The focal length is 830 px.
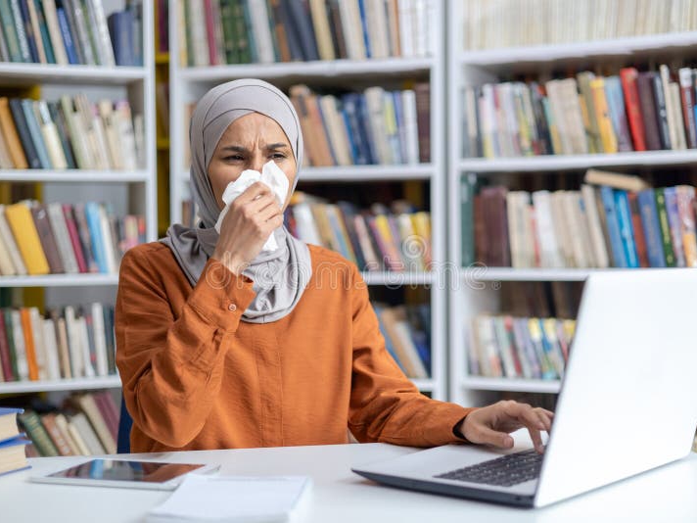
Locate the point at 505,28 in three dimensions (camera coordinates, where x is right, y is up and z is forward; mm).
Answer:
(512, 757, 2704)

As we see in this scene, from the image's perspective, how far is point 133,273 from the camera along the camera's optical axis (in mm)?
1477

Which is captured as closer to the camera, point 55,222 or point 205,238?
point 205,238

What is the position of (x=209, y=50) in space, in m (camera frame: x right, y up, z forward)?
(-0.48, 0.73, 2.89)

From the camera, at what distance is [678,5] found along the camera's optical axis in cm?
251

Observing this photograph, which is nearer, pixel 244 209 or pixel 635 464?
pixel 635 464

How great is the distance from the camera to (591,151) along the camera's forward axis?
2.64 metres

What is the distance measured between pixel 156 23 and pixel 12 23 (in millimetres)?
616

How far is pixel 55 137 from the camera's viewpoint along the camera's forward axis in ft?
9.20

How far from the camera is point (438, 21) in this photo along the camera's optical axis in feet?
8.87

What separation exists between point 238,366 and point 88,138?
5.37 ft

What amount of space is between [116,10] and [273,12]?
21.6 inches

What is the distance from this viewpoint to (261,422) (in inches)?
58.7

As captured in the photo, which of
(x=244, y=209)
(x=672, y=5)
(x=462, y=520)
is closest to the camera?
(x=462, y=520)

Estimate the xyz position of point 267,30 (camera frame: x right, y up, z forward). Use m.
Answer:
(-0.28, 0.79, 2.84)

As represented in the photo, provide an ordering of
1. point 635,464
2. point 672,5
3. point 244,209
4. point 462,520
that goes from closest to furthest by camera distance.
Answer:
point 462,520
point 635,464
point 244,209
point 672,5

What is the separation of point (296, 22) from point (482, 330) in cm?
121

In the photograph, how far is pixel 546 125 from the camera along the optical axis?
8.79 feet

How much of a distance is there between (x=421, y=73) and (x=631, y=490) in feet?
6.80

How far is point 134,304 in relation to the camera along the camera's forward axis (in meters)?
1.43

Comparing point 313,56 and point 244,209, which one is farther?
point 313,56

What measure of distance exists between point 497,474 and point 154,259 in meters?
0.77

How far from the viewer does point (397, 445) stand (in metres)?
1.35
